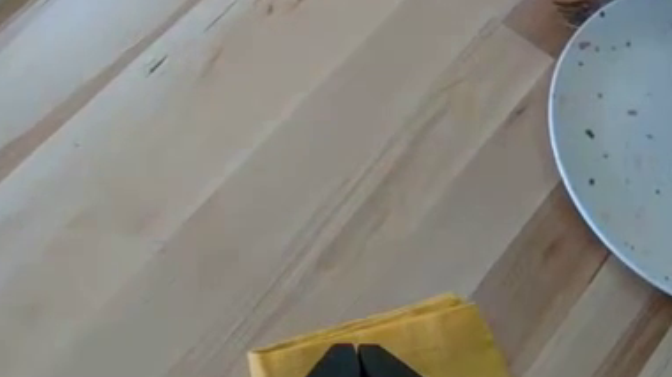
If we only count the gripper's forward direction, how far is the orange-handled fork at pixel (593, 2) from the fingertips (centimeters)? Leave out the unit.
28.4
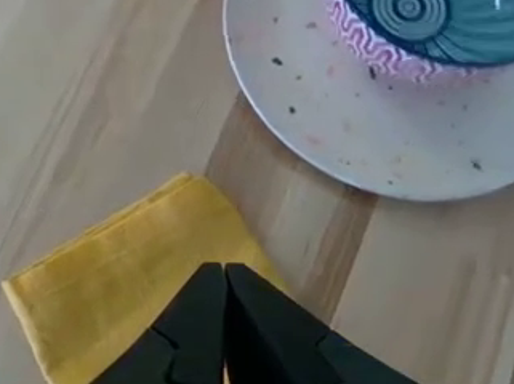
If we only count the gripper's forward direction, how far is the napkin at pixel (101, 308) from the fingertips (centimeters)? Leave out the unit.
11.4
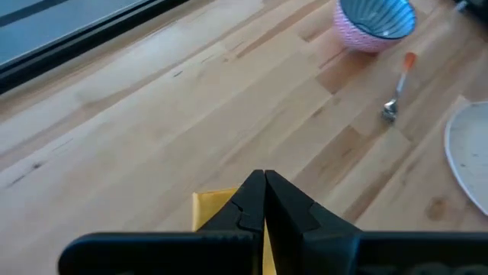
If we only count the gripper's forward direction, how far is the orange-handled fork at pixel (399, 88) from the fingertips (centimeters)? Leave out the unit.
29.6
